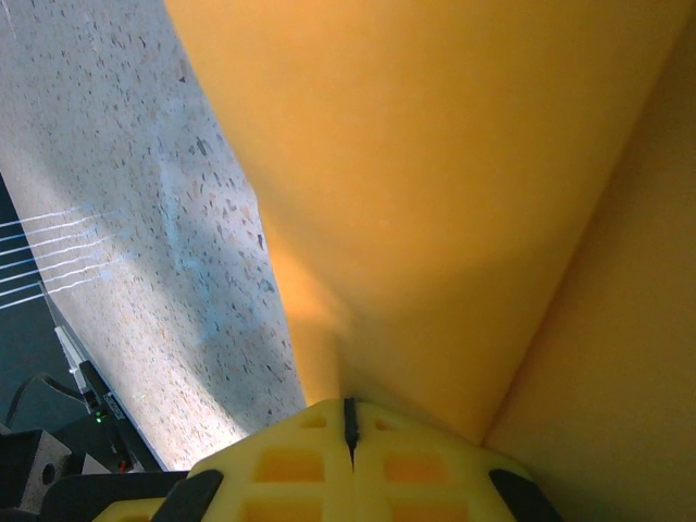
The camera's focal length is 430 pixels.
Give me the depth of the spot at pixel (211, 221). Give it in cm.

11.6 cm

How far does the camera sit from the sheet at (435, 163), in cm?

5.6 cm

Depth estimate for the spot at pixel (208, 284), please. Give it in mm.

134 mm

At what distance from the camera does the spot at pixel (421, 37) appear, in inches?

2.0 in

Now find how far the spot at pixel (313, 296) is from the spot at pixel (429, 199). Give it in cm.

3.7 cm

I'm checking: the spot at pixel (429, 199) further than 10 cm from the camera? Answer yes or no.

No

